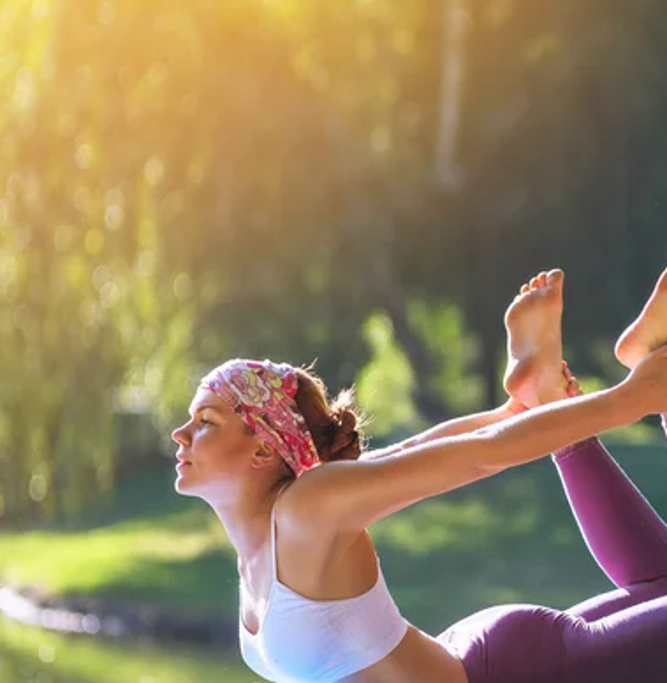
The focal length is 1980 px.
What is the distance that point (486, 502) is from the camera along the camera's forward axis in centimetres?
1943

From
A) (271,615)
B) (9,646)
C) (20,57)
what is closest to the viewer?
(271,615)

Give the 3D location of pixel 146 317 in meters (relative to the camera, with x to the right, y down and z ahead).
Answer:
(-1.45, -0.18, 15.36)

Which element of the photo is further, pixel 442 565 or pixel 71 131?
pixel 442 565

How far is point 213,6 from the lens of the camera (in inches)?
583

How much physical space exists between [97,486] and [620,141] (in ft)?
18.5

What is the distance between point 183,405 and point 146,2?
14.3 feet

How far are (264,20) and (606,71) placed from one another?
10.2ft

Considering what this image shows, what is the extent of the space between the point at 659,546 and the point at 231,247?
1159 cm

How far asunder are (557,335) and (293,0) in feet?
37.8

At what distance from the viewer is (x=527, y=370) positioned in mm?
4757

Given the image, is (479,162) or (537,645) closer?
(537,645)

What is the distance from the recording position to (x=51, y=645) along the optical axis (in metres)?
17.3

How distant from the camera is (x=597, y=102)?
17164 millimetres

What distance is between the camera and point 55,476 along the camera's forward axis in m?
14.8

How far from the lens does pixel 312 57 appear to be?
16.5 m

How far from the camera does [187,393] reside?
53.5ft

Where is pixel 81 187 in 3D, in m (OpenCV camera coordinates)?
(-1.82, -1.11, 14.29)

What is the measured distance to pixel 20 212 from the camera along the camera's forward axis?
13893 millimetres

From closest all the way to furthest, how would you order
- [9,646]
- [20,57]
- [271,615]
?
1. [271,615]
2. [20,57]
3. [9,646]

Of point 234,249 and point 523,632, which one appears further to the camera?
point 234,249

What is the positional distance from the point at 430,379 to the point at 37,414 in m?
6.43

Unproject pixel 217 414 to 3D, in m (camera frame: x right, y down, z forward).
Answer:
(-0.25, 0.16, 4.22)
